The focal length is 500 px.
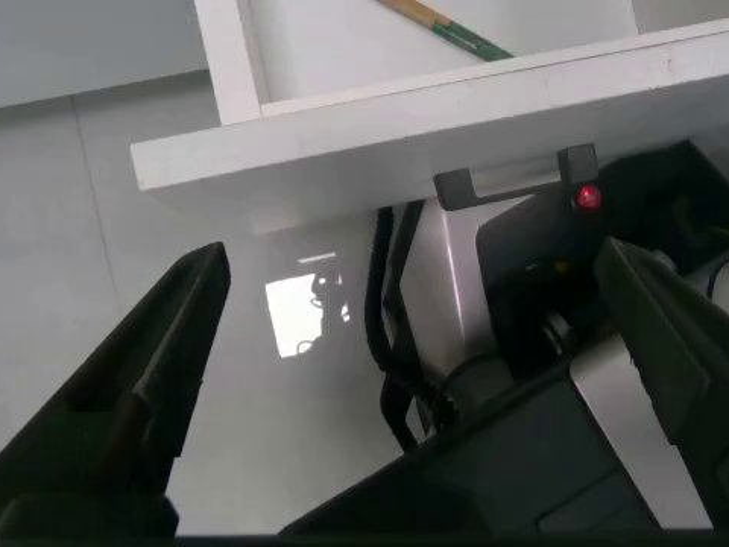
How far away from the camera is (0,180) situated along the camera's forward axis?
0.650 metres

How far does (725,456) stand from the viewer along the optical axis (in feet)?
0.261

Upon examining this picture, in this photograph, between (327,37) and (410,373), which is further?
(410,373)

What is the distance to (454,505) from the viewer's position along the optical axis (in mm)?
290

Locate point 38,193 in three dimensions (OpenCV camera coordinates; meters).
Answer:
(-0.429, -0.105, 0.654)

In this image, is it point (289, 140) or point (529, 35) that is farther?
point (529, 35)

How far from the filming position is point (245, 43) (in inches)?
7.88

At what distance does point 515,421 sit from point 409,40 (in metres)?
0.267

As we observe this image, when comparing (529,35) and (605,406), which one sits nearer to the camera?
(605,406)

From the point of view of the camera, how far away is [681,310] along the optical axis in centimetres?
9.5

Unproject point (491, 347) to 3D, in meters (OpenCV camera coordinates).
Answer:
(0.129, 0.075, 0.503)

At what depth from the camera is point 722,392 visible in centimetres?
7.9

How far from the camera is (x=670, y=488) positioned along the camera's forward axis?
11.53 inches

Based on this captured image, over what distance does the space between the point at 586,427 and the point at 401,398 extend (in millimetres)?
259

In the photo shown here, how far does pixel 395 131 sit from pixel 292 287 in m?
0.527

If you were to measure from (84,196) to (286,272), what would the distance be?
0.282 metres

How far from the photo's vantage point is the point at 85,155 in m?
0.656
